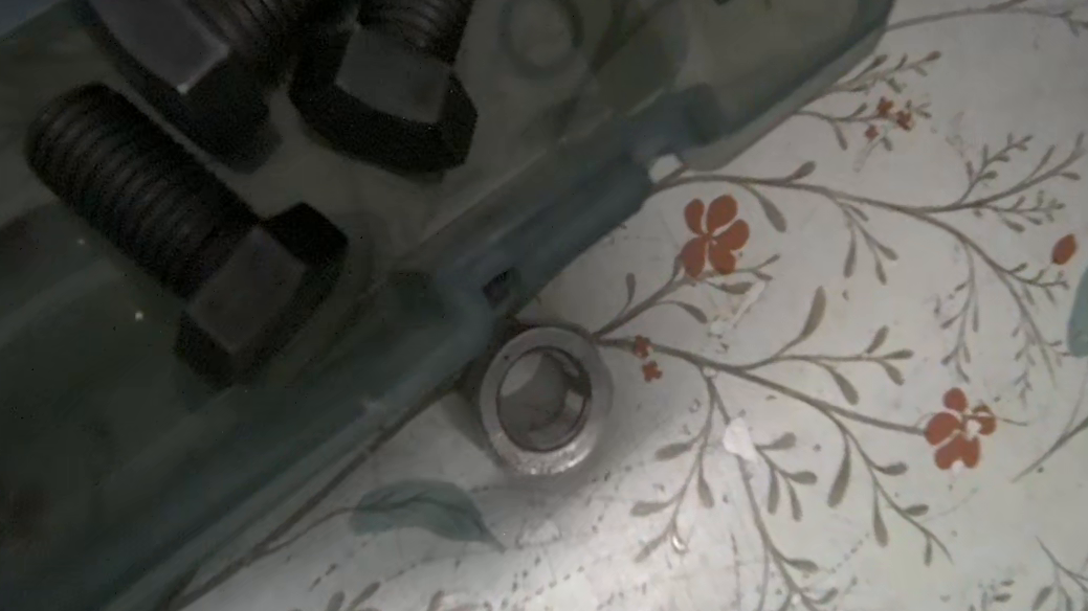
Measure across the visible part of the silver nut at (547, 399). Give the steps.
Physical span ≈ 2.4 cm
Opposite edges: (479, 424), (608, 377)
Span in the image = √((608 − 479)² + (424 − 377)²) = 137 px
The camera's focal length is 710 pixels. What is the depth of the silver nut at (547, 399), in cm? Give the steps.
Depth = focal length × physical span / span in the image = 710 × 2.4 / 137 = 12.4 cm
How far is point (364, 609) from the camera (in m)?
0.123
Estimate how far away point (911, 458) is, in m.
0.157
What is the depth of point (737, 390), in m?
0.144
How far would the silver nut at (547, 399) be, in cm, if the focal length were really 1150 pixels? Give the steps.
Depth = focal length × physical span / span in the image = 1150 × 2.4 / 137 = 20.1 cm
